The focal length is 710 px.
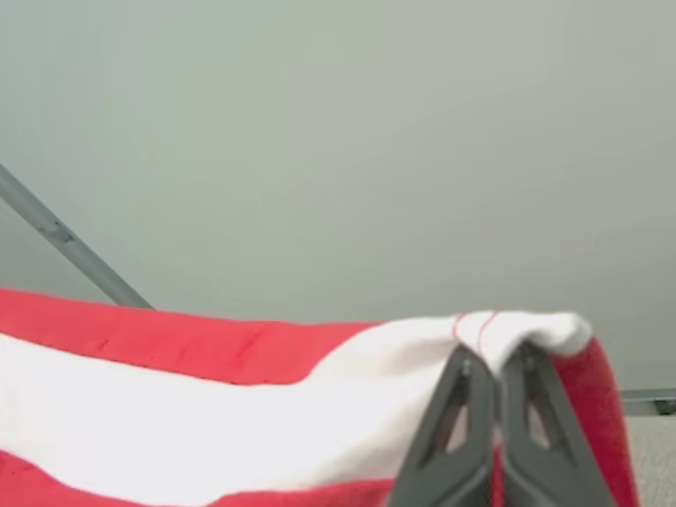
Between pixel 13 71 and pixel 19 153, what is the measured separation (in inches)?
5.84

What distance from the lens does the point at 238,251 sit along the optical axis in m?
0.949

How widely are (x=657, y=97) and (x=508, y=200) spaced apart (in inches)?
7.11

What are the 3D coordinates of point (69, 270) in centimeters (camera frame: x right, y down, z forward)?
(-39.0, 2.8, 113.9)

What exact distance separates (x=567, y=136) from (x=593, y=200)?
0.069m

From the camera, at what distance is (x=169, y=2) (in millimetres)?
711

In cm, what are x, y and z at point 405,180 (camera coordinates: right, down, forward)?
(6.9, -7.2, 71.4)

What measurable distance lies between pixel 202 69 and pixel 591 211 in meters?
0.407

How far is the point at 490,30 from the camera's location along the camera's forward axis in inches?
22.01

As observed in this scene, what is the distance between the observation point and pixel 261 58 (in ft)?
2.300

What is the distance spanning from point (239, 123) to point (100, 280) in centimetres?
48.5

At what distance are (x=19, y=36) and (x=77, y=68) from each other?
71 mm

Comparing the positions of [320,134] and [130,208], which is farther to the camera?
[130,208]

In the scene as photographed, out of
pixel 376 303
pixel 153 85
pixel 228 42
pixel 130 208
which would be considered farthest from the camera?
pixel 130 208

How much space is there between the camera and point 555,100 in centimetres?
56.9

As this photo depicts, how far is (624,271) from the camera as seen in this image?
647 millimetres

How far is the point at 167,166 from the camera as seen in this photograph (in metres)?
0.890

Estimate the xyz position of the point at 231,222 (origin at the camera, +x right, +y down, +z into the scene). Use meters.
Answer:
(-0.125, -0.036, 0.908)

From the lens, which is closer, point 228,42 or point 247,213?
point 228,42

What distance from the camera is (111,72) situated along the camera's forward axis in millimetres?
823

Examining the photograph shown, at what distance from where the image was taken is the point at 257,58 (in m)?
0.703

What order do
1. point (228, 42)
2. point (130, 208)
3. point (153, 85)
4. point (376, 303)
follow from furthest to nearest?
point (130, 208) → point (376, 303) → point (153, 85) → point (228, 42)
